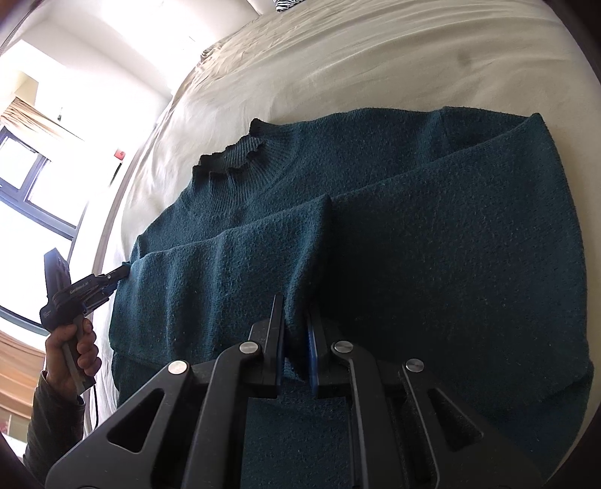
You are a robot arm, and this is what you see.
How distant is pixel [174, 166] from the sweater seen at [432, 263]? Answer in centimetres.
Around 39.2 centimetres, point to point.
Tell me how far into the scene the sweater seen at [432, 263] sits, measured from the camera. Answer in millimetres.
Close to 94 millimetres.
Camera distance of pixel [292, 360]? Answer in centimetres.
Close to 9.8 centimetres.
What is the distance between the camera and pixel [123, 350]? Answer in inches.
Approximately 8.2 inches.
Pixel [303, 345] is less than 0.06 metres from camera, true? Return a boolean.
false
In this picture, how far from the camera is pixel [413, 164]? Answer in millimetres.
Its depth is about 108 millimetres.
